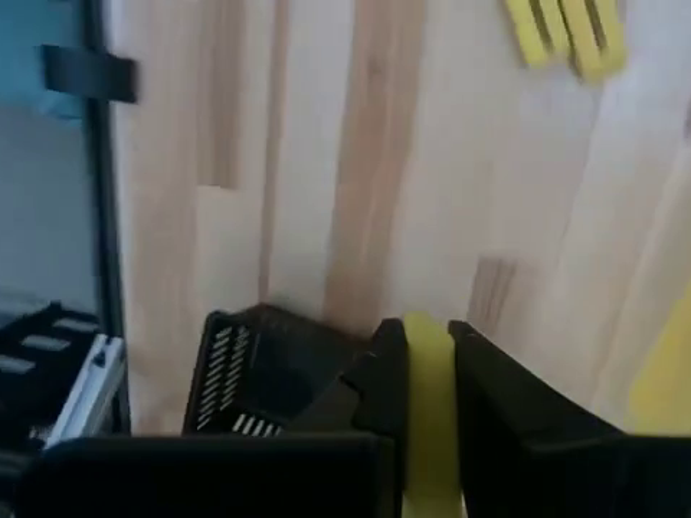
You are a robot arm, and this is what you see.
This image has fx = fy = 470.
For this image, determine the depth of pixel 290,107. [metres] Leave out the unit.
=> 0.267
how far away is pixel 363,187 from the camera in this shot
[metres] Leave out the unit.
=> 0.271
How far does the camera sit from pixel 421,207, in metres? Leave out the unit.
=> 0.267
How much further away from here is pixel 615,115 than pixel 330,399, in metres? Leave out the unit.
=> 0.160
What's the z-distance of pixel 396,295 from the camera, in metres? Leave out the unit.
=> 0.287
From this vantage point, how far off is pixel 654,428, in metres? Leave out the unit.
=> 0.265
Based on this photo, what's the distance between pixel 396,295 and pixel 330,399, in metres? Leave out the unit.
=> 0.220
